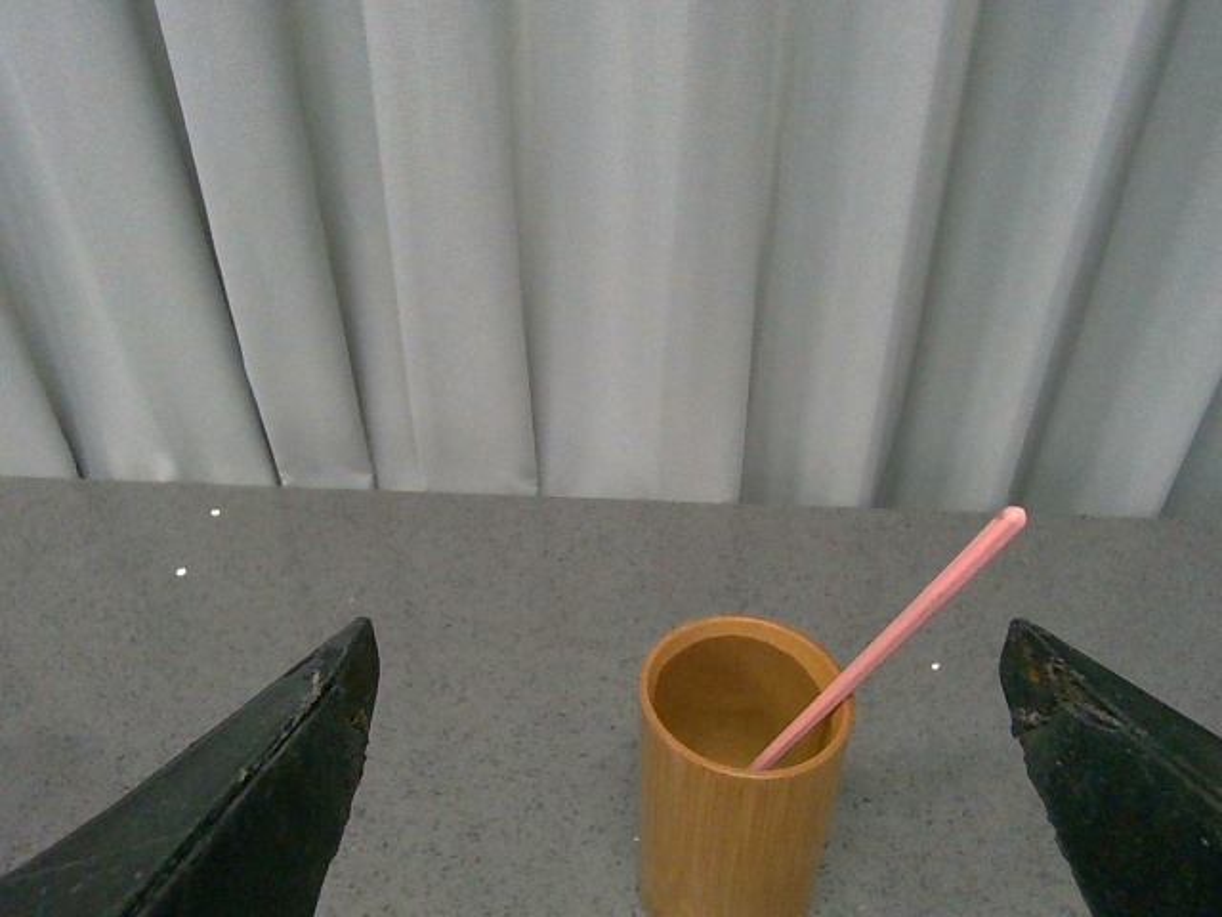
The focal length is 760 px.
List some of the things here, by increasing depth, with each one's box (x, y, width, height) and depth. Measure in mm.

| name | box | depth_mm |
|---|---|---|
| brown cup | [640, 617, 213, 300] | 278 |
| gray curtain | [0, 0, 1222, 518] | 541 |

